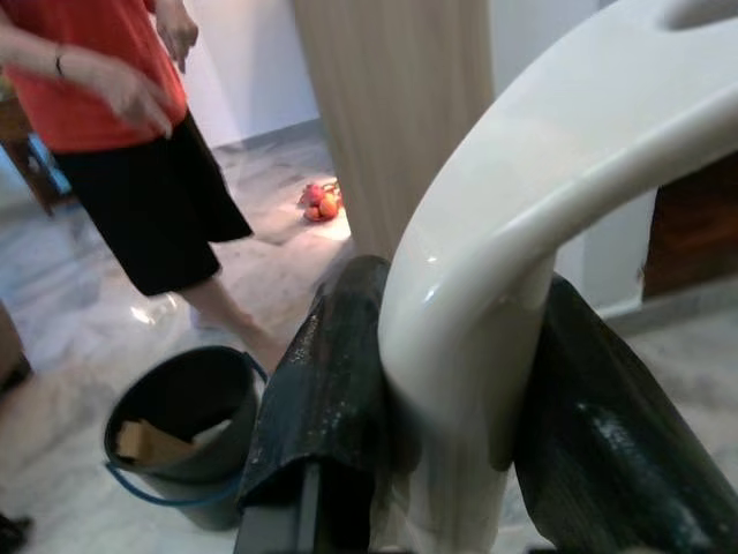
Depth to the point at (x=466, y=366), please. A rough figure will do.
Approx. 2 inches
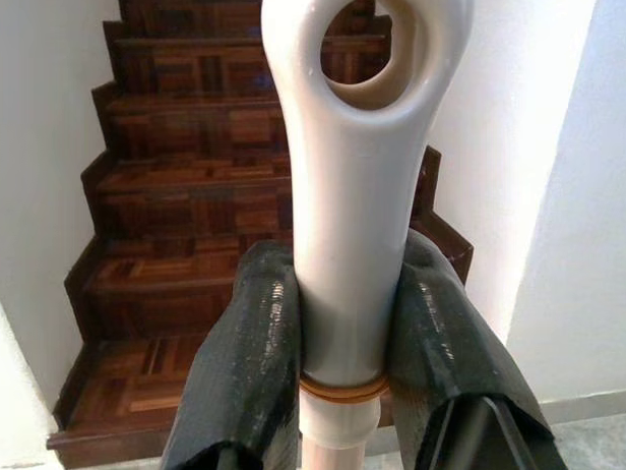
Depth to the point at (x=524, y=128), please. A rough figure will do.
Approx. 29 inches
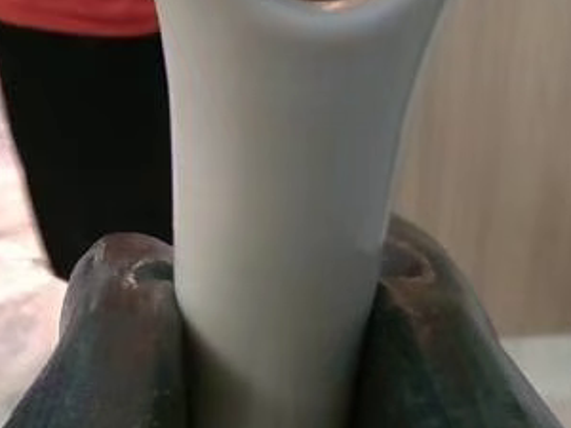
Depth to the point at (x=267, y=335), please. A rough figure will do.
Approx. 3 inches
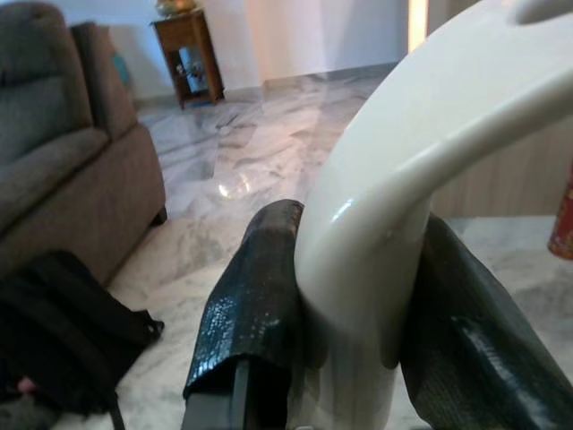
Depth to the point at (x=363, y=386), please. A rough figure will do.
Approx. 3 inches
